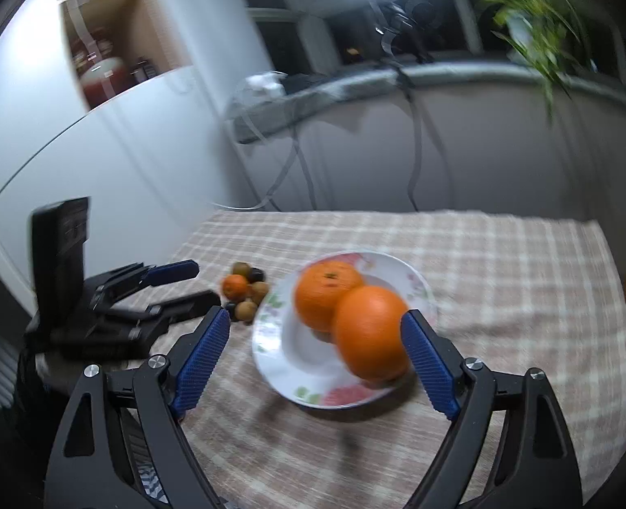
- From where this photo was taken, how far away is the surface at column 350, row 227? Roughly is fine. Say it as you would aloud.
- three hundred seventy-eight millimetres
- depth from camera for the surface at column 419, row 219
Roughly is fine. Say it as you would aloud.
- three hundred thirty-nine millimetres
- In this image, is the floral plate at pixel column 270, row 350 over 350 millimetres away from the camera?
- no
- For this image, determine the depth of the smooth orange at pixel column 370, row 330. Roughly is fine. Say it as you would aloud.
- one hundred fifty-nine millimetres
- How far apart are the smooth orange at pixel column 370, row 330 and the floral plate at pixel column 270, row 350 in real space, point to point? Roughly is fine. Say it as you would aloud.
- one hundred seventeen millimetres
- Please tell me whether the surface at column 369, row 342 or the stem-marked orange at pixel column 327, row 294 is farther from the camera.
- the stem-marked orange at pixel column 327, row 294
